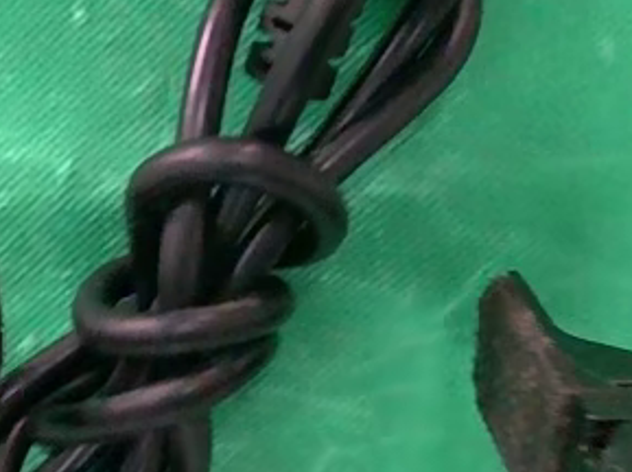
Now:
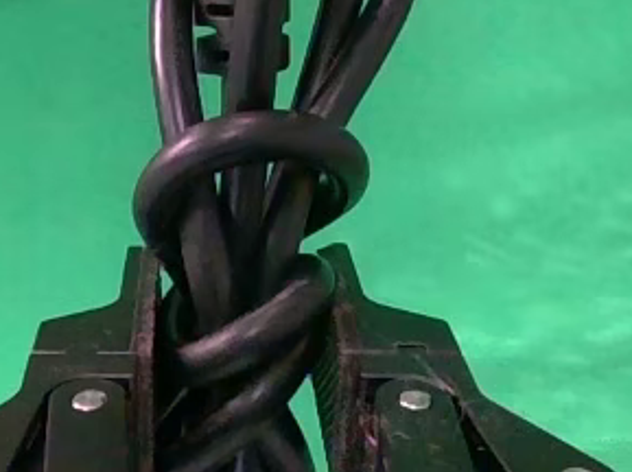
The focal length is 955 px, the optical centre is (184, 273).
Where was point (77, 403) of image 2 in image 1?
on the gripper
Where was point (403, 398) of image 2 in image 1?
on the gripper
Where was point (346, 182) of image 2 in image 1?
on the gripper
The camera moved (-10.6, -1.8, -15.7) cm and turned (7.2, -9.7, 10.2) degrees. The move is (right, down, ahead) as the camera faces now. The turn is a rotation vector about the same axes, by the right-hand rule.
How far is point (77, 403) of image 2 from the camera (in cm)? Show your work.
Match in image 1: it moves with the camera, so can't triangulate
Depth: about 11.9 cm
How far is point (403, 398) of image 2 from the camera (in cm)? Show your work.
Match in image 1: it moves with the camera, so can't triangulate
Depth: about 12.1 cm
